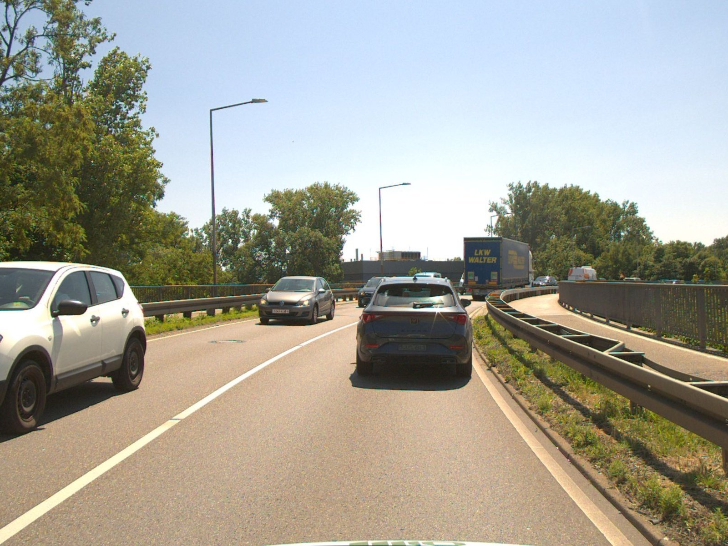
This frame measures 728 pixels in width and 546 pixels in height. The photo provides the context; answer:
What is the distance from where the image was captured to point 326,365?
40.2 feet

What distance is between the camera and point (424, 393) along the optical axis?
9.37 m

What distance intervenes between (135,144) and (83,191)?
2739mm

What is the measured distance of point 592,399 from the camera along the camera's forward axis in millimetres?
7684

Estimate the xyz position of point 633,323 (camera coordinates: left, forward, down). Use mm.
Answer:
(-6221, 16927, 1110)

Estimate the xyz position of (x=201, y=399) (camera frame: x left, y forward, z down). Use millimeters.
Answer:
(1959, 8862, 1447)

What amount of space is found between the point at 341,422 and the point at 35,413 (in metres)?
2.97

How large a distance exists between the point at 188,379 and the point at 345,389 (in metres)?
2.40

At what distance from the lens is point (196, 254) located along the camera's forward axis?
3220cm

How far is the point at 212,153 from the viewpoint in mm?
32491

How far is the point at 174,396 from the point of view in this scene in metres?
9.02

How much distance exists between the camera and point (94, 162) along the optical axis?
21.8 meters

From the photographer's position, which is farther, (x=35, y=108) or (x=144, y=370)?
(x=35, y=108)

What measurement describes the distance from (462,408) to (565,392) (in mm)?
1157

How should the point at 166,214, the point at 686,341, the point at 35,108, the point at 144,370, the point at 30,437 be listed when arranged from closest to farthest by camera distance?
the point at 30,437, the point at 144,370, the point at 686,341, the point at 35,108, the point at 166,214

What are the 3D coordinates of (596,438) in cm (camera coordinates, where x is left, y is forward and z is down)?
(-190, 600, 129)

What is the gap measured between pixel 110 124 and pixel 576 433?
21.7 meters

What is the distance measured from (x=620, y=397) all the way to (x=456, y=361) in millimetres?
3071

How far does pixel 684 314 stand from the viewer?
1317 cm

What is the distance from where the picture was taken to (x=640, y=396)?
19.3 feet

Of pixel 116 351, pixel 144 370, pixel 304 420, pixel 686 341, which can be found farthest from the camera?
pixel 686 341

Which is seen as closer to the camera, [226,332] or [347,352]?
[347,352]

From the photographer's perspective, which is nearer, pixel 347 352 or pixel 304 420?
pixel 304 420
